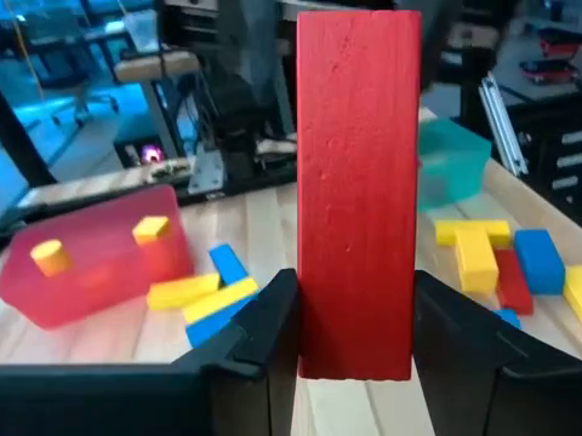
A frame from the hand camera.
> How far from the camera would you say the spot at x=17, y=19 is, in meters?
about 3.40 m
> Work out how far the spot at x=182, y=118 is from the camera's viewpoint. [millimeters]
about 1980 mm
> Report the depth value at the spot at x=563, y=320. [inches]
about 12 in
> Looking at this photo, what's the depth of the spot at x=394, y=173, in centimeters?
about 9 cm
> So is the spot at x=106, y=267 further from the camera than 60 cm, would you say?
nope
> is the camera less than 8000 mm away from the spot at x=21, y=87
yep
